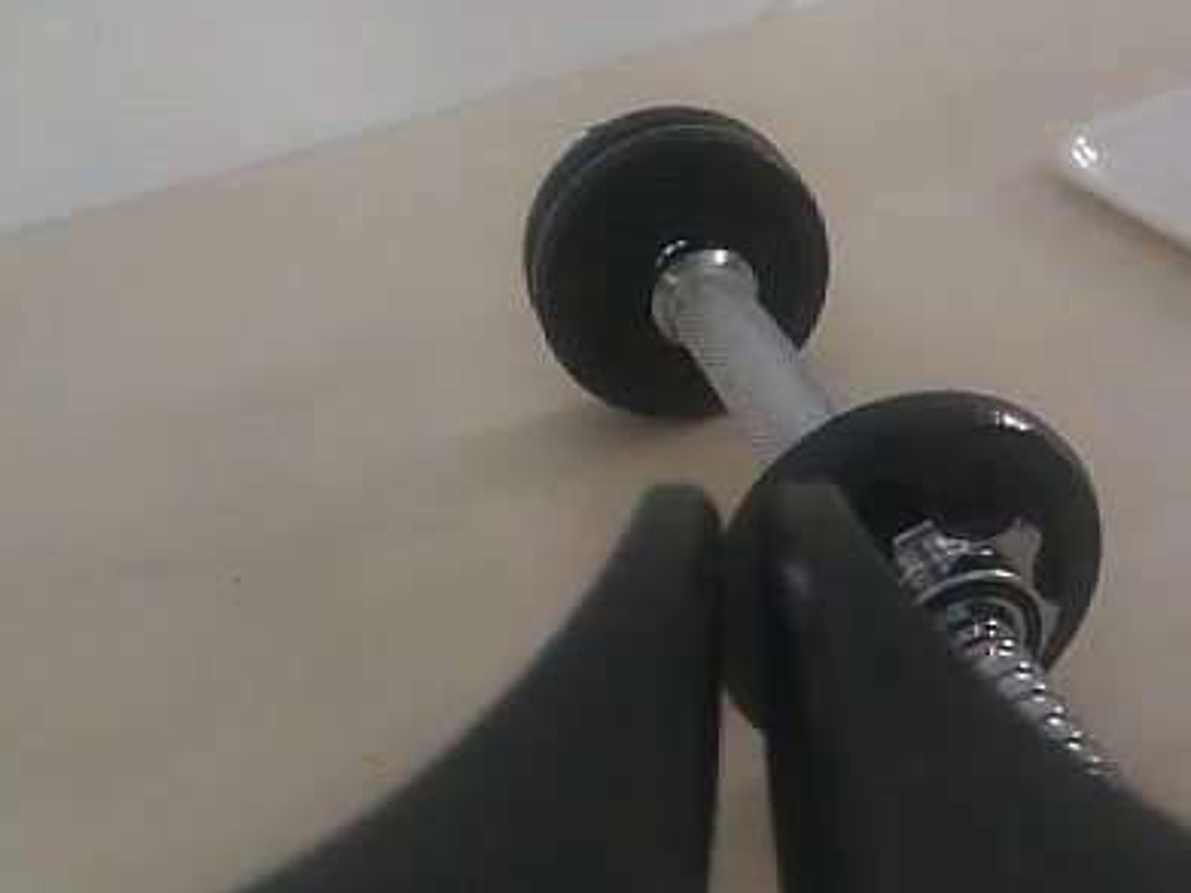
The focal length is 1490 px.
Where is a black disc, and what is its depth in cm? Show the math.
Location: (668, 178)
Edges: (552, 346), (790, 165)
Size in the image = √((790 − 552)² + (346 − 165)²) = 299 px
Actual size ≈ 8.4 cm
Depth = focal length × actual size / size in the image = 1490 × 8.4 / 299 = 41.9 cm
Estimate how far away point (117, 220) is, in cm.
63.7
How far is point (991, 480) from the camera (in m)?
0.285
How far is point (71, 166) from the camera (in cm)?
65.1
